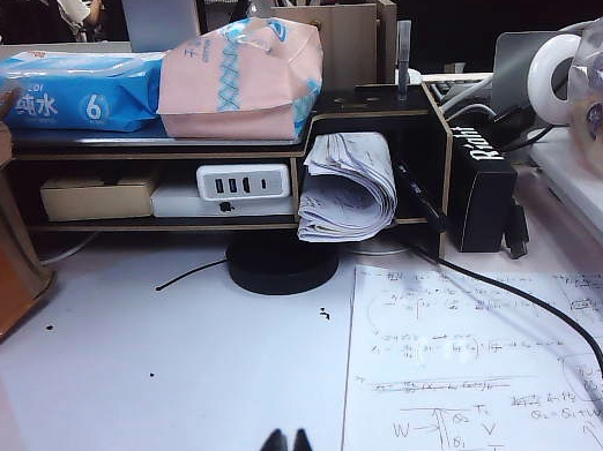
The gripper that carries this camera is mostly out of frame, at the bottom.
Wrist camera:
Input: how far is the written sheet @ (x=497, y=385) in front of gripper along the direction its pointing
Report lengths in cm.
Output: 17.6
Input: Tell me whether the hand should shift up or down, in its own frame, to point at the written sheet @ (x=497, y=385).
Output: down
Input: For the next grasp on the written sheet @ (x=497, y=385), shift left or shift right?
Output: right
